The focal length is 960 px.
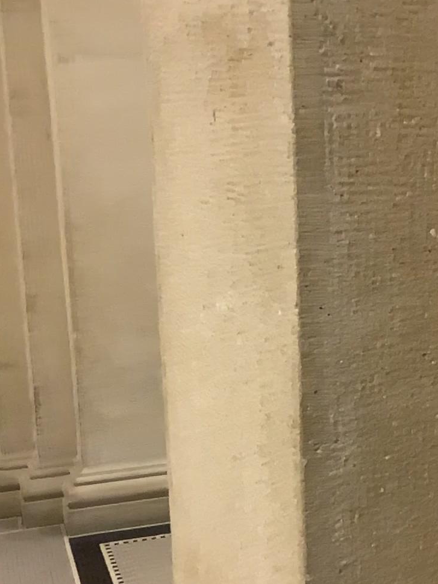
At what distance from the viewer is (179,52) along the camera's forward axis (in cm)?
96

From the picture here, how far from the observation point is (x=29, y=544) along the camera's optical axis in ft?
13.7

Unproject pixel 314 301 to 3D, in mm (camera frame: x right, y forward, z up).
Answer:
(67, 669, -6)

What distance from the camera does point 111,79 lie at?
4163mm

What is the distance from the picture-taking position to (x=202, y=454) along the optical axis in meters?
1.01

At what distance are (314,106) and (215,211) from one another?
22 centimetres

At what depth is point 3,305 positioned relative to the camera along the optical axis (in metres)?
4.43

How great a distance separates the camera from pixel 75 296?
4.30 meters

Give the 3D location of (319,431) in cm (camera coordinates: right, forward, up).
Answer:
(7, 68, -10)

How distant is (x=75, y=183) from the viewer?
425 cm

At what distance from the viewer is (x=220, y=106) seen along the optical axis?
81 cm

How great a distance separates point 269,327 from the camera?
2.37ft

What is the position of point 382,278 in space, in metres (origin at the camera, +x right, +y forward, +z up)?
(0.12, 0.68, 0.01)
